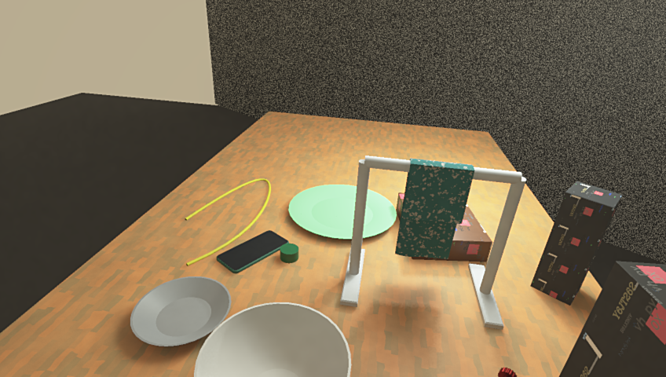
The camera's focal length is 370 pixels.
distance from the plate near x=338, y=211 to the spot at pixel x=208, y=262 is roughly 33.6 centimetres
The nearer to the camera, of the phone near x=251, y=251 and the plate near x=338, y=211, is the phone.
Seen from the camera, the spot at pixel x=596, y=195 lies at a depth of 61.6 centimetres.
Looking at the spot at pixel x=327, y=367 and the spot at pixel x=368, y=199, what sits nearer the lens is the spot at pixel x=327, y=367.
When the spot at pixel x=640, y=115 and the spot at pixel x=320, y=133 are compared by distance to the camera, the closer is the spot at pixel x=320, y=133.
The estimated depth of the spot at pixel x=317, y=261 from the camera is 74.9 centimetres.
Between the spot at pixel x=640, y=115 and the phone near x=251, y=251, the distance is 261.1 centimetres.
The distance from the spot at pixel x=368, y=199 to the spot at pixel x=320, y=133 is 58.3 centimetres.
